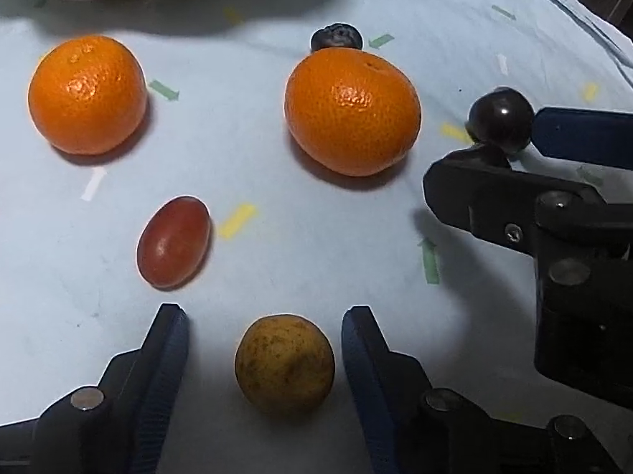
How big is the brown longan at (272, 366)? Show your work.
True size ≈ 2.5 cm
Edge pixels: (234, 366), (335, 366)
Size in the image = 335 − 234 = 101 px
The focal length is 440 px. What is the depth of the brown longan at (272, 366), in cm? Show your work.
Depth = focal length × true size / size in the image = 440 × 2.5 / 101 = 10.9 cm
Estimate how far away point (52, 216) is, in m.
0.143
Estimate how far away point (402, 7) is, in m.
0.204
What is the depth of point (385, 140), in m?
0.129
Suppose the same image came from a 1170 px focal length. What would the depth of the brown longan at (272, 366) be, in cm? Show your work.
Depth = focal length × true size / size in the image = 1170 × 2.5 / 101 = 29.0 cm
